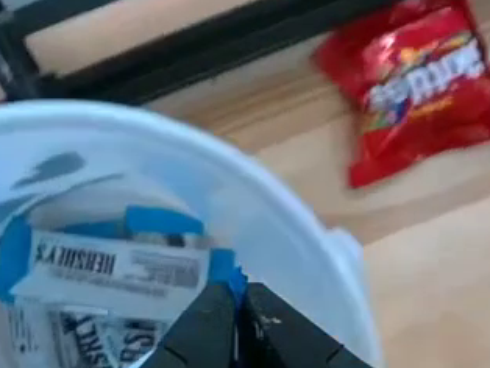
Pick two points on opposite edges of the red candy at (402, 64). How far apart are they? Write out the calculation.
Actual span ≈ 6.6 cm
Opposite edges: (383, 10), (434, 153)
Span in the image = sqrt((434 - 383)^2 + (153 - 10)^2) = 152 px
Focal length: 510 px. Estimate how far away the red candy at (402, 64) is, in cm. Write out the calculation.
Distance from the camera = focal length * actual span / span in the image = 510 * 6.6 / 152 = 22.1 cm
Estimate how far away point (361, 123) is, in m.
0.220
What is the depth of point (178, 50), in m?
0.213
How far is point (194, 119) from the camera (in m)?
0.224
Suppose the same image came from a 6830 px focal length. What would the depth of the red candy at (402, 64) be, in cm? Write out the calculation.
Distance from the camera = focal length * actual span / span in the image = 6830 * 6.6 / 152 = 296.6 cm
